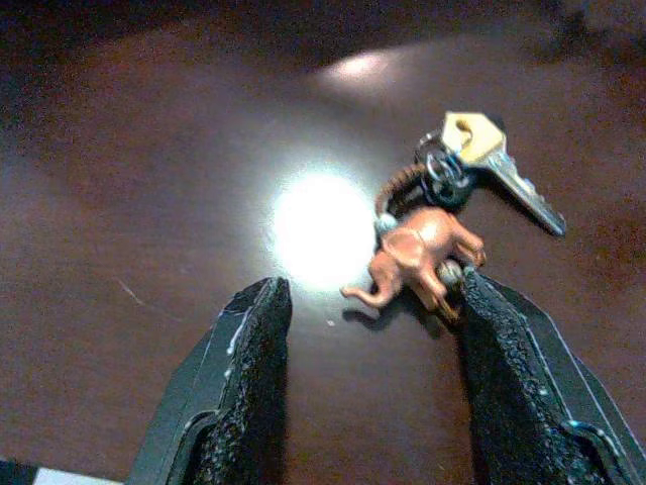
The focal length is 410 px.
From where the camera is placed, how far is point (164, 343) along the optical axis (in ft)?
0.38

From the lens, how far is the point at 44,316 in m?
0.12

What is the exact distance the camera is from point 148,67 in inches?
6.64

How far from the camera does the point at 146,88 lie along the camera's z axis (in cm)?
16.3

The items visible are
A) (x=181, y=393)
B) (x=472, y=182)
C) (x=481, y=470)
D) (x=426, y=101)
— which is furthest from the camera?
(x=426, y=101)

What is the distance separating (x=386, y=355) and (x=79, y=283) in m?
0.10

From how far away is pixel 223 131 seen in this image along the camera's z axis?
0.493 feet

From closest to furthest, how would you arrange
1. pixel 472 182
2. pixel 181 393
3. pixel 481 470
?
pixel 181 393 → pixel 481 470 → pixel 472 182

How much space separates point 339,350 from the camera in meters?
0.11

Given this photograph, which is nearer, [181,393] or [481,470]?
[181,393]

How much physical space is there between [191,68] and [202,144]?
4.2 centimetres

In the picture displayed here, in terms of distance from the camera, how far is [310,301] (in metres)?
0.12

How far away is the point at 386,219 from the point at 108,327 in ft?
0.28

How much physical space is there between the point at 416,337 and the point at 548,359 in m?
0.04

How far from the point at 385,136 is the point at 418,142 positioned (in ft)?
0.04

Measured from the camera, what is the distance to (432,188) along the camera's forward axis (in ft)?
0.41

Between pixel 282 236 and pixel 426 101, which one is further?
pixel 426 101

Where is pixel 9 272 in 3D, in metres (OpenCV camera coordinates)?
(-0.099, 0.010, 0.128)

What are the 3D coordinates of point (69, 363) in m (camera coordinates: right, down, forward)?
(-0.071, 0.034, 0.113)

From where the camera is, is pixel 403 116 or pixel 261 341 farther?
pixel 403 116

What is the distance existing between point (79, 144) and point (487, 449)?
6.39 inches

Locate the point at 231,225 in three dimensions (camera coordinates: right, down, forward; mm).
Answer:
(-30, -4, 132)

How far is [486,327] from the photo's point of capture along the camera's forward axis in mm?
88
